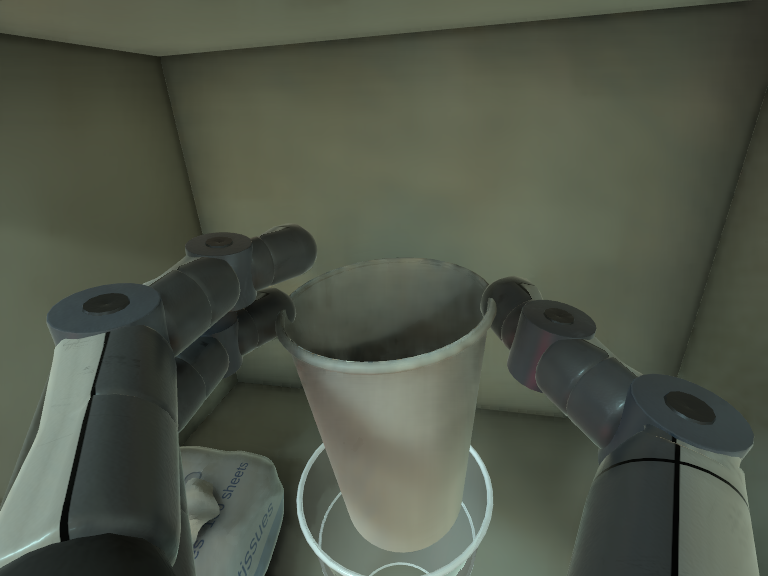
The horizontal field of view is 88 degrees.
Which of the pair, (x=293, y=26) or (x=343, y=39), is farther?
(x=343, y=39)

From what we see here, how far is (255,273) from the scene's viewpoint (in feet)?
0.344

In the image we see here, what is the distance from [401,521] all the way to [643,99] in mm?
255

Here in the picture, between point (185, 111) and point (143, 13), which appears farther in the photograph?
point (185, 111)

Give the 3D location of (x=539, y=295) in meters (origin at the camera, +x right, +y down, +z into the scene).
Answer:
(0.046, 0.002, 0.118)

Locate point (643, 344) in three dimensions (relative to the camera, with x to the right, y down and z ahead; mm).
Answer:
(189, 41, 290)

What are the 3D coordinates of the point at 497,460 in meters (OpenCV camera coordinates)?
(0.084, 0.127, 0.293)

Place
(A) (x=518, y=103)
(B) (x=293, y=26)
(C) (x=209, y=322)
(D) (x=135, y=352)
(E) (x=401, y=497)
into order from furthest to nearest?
(A) (x=518, y=103), (B) (x=293, y=26), (E) (x=401, y=497), (C) (x=209, y=322), (D) (x=135, y=352)

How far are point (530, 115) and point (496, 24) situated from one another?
0.180 feet

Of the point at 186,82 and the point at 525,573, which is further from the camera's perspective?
the point at 186,82

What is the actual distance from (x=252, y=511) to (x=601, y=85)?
12.08 inches

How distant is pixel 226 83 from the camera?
278 mm

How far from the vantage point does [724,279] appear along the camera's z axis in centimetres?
24.3

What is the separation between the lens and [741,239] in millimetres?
230

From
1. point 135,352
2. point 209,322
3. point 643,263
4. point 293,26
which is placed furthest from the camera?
point 643,263

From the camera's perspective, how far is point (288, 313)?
12.8cm

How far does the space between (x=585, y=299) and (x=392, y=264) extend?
0.620 feet

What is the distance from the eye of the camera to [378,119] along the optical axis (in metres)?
0.266

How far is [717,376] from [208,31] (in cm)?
35.5

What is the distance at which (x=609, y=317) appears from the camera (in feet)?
0.941

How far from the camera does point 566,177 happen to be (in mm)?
255

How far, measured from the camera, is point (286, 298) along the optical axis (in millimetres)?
129

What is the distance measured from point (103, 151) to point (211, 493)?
211 millimetres
